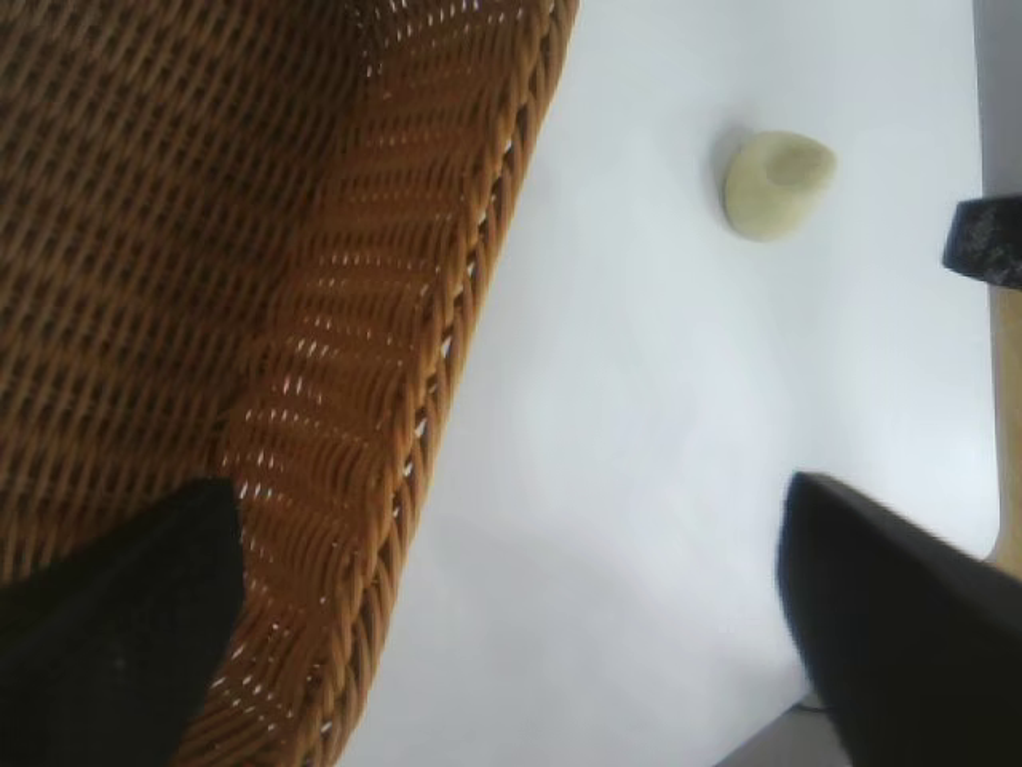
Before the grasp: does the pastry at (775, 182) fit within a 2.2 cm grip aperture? No
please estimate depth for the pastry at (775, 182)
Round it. That's 17 in.
